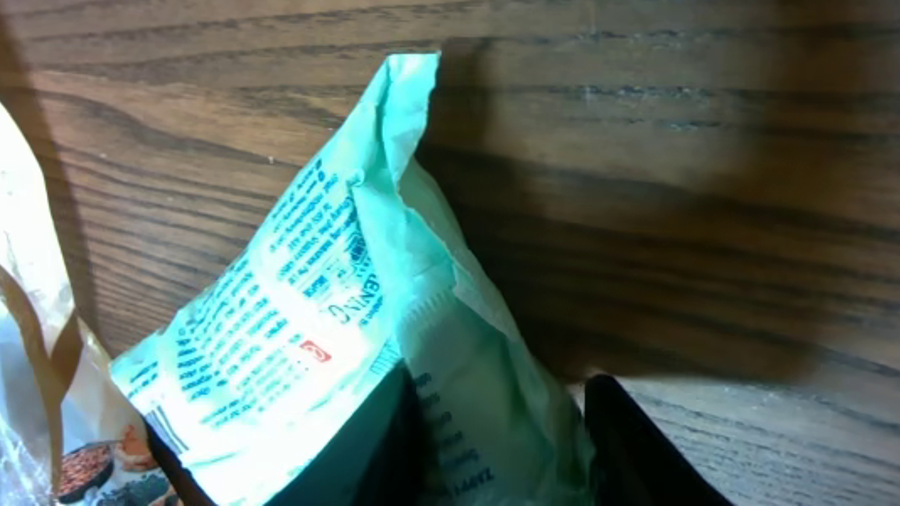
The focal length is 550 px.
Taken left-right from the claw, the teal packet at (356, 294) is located 26 mm left.
